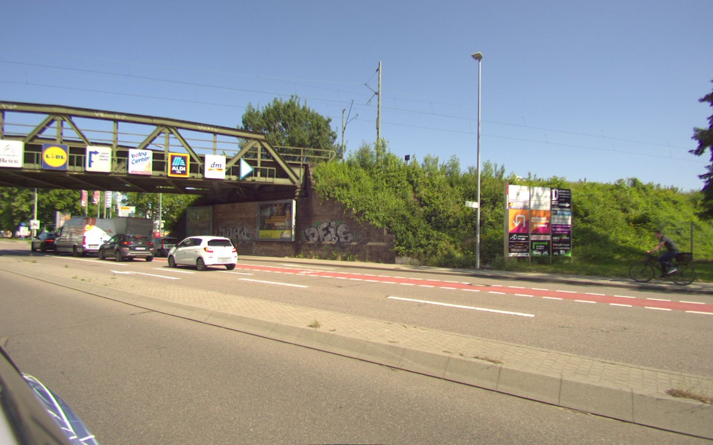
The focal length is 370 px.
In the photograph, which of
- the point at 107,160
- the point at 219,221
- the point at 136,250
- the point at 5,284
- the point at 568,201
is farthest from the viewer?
the point at 219,221

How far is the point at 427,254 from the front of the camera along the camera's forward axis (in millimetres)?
20062

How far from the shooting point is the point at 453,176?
2722 cm

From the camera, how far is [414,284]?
12.0 m

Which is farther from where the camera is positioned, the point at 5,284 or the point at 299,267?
the point at 299,267

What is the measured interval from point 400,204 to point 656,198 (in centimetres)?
2458

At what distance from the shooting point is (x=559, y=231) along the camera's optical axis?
18613 millimetres

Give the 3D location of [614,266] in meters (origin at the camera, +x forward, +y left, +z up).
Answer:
(17.15, -12.17, -2.02)

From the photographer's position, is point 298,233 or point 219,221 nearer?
point 298,233

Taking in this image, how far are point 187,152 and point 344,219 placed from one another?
11.3 m

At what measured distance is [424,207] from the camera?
23579 millimetres

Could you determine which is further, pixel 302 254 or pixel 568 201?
pixel 302 254

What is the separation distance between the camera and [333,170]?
25790 mm

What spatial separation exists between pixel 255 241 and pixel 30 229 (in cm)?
6754

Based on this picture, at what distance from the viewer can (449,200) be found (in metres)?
25.0

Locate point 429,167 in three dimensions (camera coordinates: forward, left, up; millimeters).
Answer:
(27235, -5786, 3827)

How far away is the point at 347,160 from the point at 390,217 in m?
6.59

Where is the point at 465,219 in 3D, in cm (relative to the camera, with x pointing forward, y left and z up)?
(2291, -706, 12)

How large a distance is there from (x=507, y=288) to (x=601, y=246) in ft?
48.5

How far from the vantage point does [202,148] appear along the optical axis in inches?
964

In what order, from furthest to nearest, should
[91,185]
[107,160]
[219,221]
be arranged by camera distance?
1. [219,221]
2. [91,185]
3. [107,160]

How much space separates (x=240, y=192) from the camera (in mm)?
31560

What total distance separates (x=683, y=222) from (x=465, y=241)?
21537 millimetres
